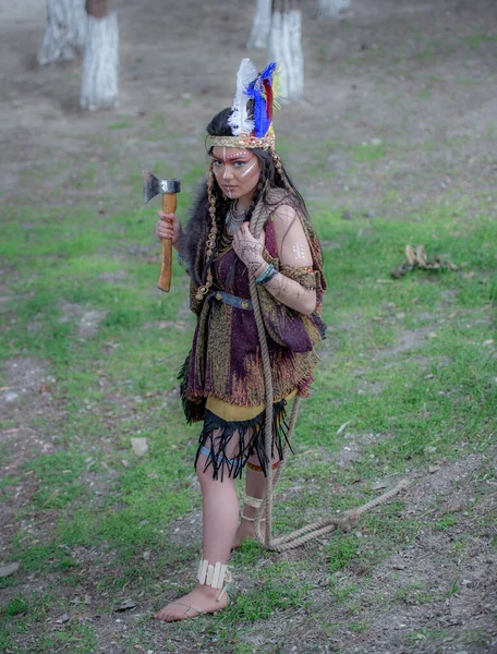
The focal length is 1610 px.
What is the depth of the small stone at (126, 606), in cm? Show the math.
Opposite edges: (114, 611), (136, 604)
Physical span ~ 9.6 cm
Apparent span = sqrt((136 - 114)**2 + (611 - 604)**2) = 23 px
Distance from the camera = focal length * physical span / apparent span = 1610 * 9.6 / 23 = 672.0 cm
